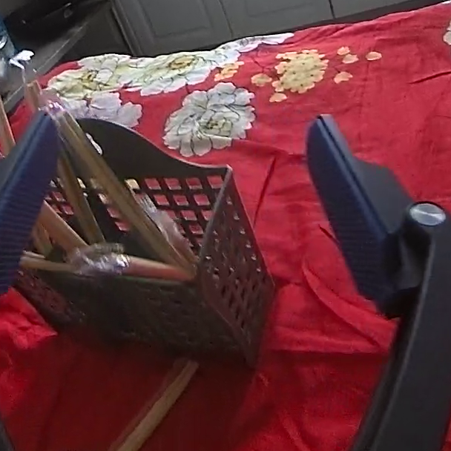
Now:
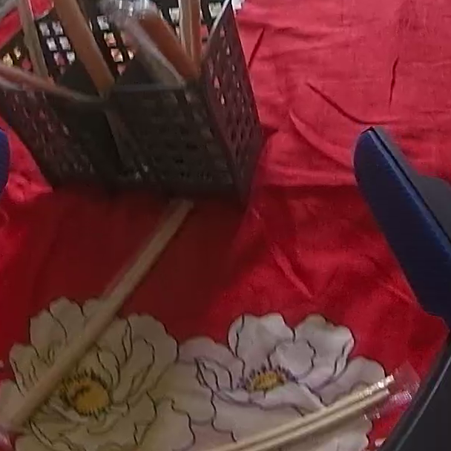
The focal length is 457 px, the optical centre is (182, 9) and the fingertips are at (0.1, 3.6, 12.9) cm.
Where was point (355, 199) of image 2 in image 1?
[366, 366]
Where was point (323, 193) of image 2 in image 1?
[333, 361]
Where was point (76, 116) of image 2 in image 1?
[72, 288]
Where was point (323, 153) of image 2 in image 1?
[336, 315]
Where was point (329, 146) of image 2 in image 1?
[343, 306]
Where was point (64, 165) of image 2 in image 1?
[67, 316]
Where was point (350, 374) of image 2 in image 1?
out of view
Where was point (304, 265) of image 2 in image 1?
[311, 433]
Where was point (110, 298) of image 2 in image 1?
out of view
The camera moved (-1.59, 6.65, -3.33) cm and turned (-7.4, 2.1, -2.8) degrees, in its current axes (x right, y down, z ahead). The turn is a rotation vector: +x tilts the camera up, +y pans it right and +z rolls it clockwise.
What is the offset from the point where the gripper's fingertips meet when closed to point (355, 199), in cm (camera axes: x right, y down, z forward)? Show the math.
Same point in image 1: (366, 366)
Lens distortion: too large to triangulate
Depth by eye ~ 24.3 cm
Right of the camera ~ 10.4 cm
Down from the camera ~ 11.4 cm
Offset = (right, down, depth) - fingertips = (10.4, 11.4, 24.3) - (0.1, 3.6, 12.9) = (10.3, 7.8, 11.4) cm
Between the fingers? no
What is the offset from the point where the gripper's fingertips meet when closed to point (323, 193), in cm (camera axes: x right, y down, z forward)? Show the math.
Same point in image 1: (333, 361)
Lens distortion: too large to triangulate
Depth by eye ~ 25.6 cm
Right of the camera ~ 8.7 cm
Down from the camera ~ 11.4 cm
Offset = (right, down, depth) - fingertips = (8.7, 11.4, 25.6) - (0.1, 3.6, 12.9) = (8.6, 7.8, 12.7) cm
Between the fingers? no
